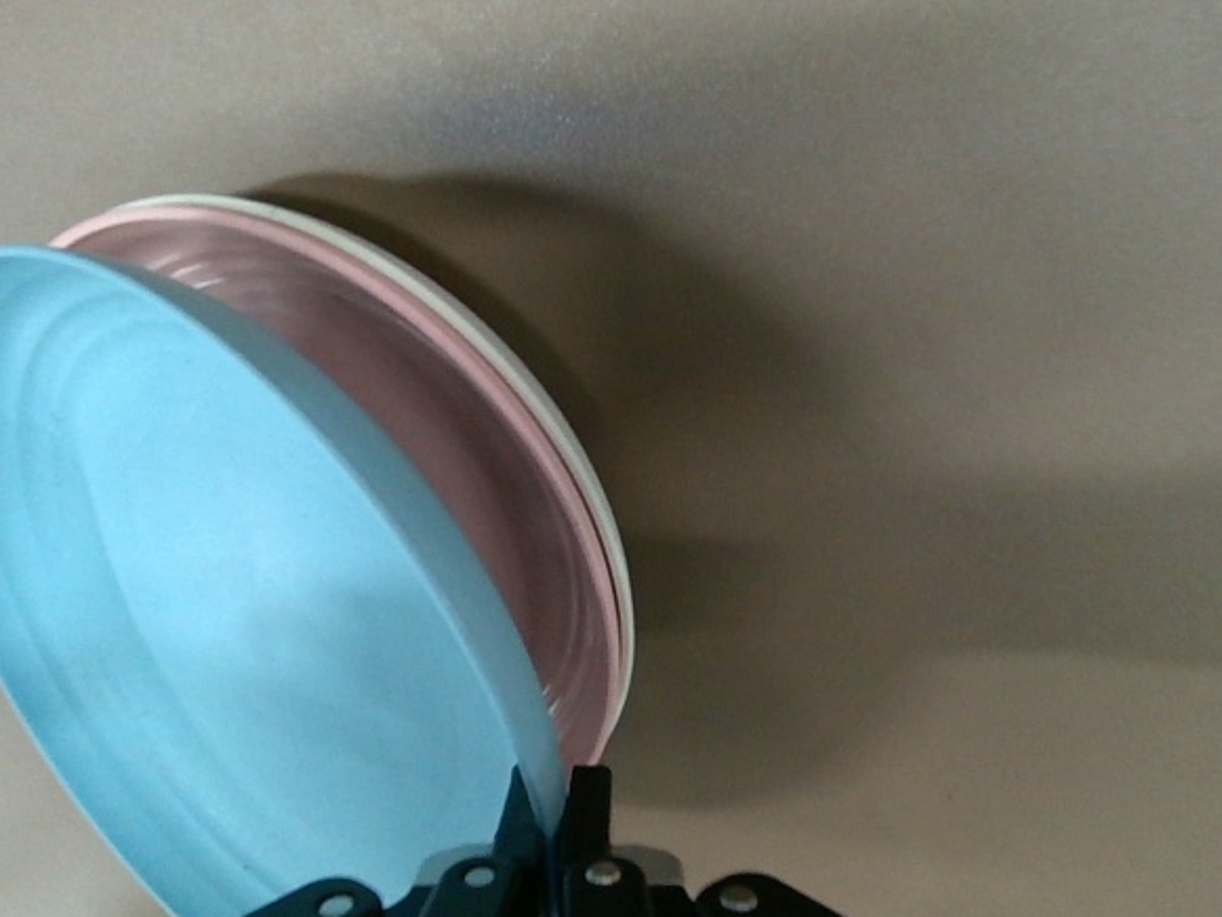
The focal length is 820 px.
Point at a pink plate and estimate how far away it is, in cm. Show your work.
Position in the image: (398, 345)
Edges: (181, 196), (630, 649)
Size in the image = sqrt((630 - 181)^2 + (649 - 196)^2) = 638 px
Physical size ≈ 14.2 cm
Depth = focal length * physical size / size in the image = 820 * 14.2 / 638 = 18.3 cm
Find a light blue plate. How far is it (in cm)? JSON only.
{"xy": [240, 625], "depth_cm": 20.4}
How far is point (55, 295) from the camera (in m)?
0.154
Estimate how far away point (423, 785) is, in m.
0.196
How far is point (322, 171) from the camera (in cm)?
19.4
